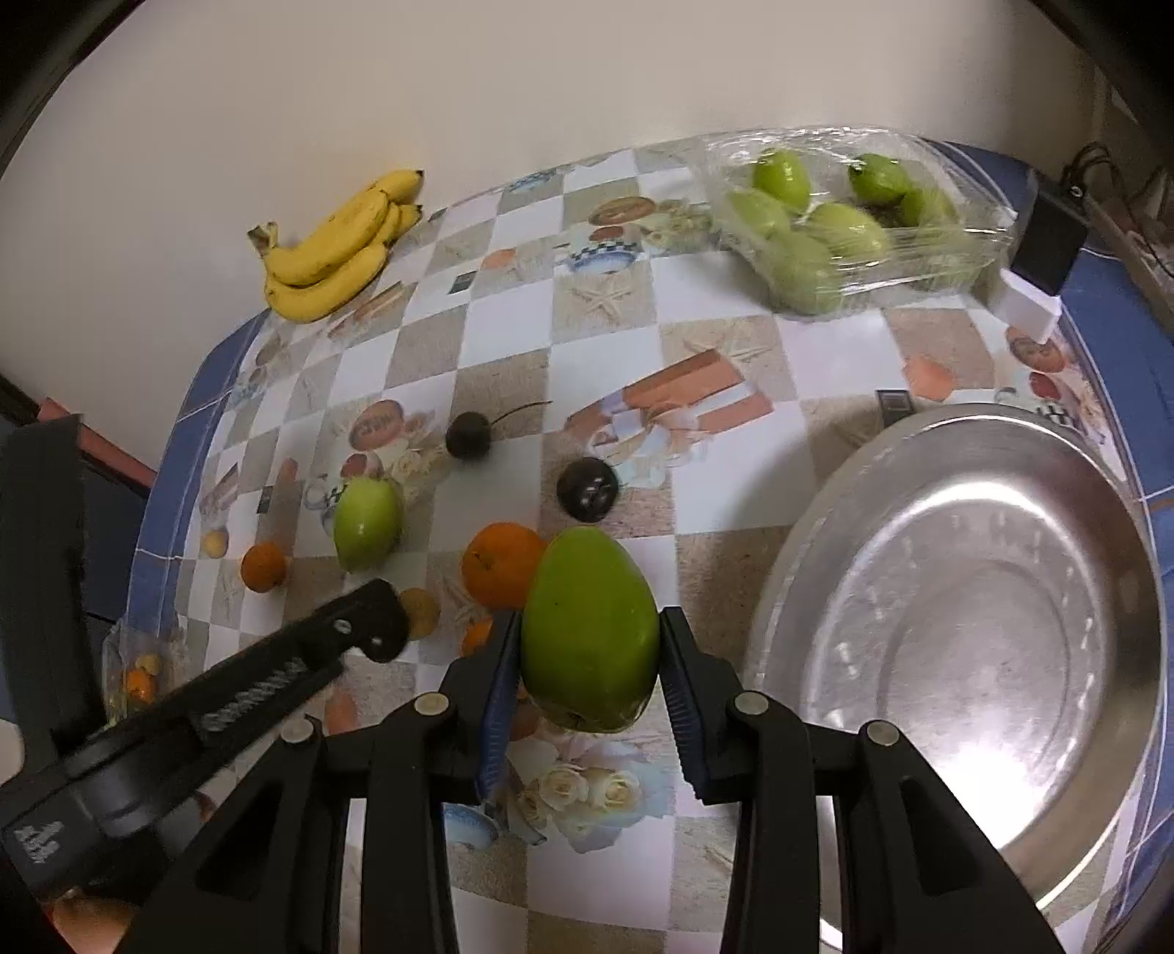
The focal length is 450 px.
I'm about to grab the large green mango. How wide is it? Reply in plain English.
That'd be about 1.3 in.
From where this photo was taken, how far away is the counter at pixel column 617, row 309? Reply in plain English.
I'd say 10.0 in.
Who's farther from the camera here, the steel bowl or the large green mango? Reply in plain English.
The steel bowl is more distant.
